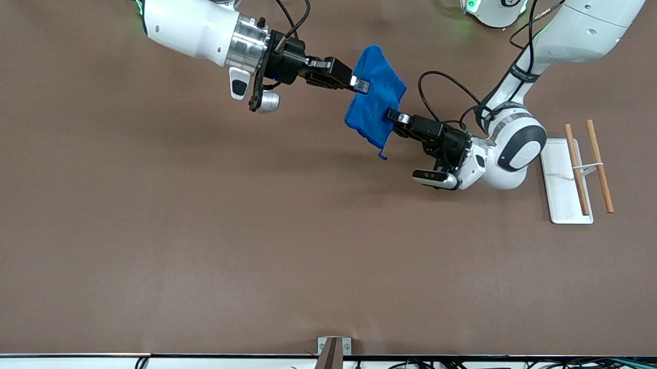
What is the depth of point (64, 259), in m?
1.055
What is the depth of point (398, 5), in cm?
132.5
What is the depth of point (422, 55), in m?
1.252
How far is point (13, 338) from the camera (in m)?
0.986
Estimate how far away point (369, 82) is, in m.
0.685
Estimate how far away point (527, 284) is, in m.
1.008
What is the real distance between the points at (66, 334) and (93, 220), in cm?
28.3
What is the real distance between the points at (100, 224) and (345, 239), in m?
0.666
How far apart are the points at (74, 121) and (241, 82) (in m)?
0.843
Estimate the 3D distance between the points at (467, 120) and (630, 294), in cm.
59.3
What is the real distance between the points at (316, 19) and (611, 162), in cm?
97.0
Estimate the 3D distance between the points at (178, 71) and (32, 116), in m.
0.451
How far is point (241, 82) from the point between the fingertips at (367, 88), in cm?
21.3
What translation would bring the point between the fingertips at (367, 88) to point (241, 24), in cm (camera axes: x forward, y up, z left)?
-11.0, 7.5, 19.4
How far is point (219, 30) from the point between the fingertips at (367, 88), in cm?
26.1
